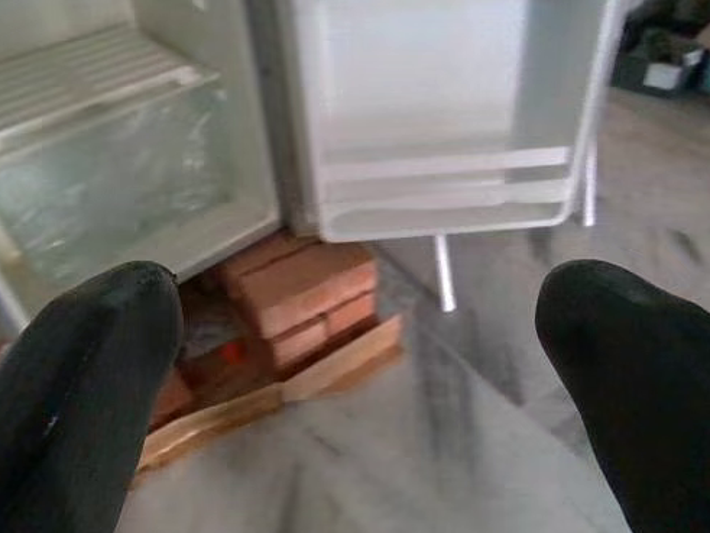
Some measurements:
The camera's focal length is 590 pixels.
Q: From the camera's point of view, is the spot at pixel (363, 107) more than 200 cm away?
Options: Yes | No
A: No
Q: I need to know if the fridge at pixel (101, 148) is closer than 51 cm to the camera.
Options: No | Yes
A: No
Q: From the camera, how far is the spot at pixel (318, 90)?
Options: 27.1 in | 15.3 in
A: 27.1 in
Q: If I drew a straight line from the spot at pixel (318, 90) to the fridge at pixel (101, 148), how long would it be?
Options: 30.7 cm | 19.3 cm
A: 30.7 cm
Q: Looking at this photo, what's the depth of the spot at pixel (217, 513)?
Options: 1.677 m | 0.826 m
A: 0.826 m
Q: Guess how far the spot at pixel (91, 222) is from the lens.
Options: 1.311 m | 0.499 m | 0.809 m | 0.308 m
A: 0.809 m
